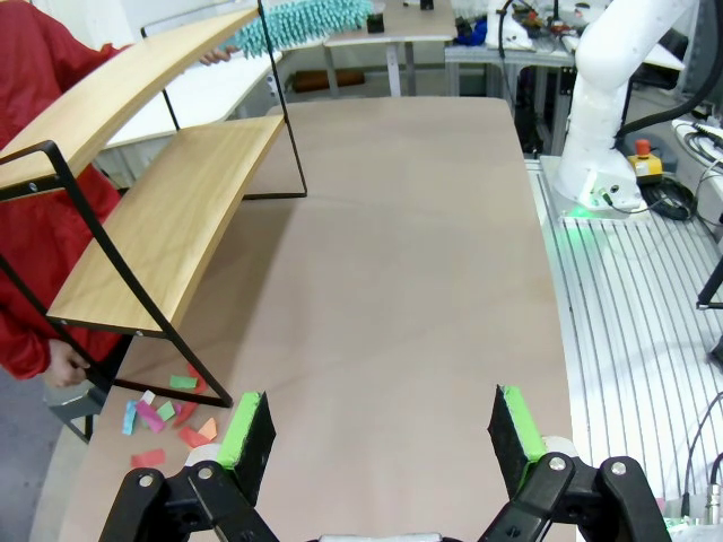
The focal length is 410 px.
<question>Tell me: point 168,383 or point 150,92, which is nearer the camera? Format: JSON</question>
<answer>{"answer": "point 150,92"}</answer>
<question>Relative to point 507,283, how far back does point 531,195 sit, in millimetres? Format: JSON</question>
<answer>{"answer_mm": 117}</answer>
<question>distance from camera to point 444,143, in millimetres? Format: JSON</question>
<answer>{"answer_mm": 781}</answer>
<question>How far do you reckon point 531,195 is from point 278,408, in millimetres? Format: JSON</question>
<answer>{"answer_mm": 519}</answer>
<question>what's the real distance point 168,383 to point 444,143
(in millimetres) Format: JSON</question>
<answer>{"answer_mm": 652}</answer>
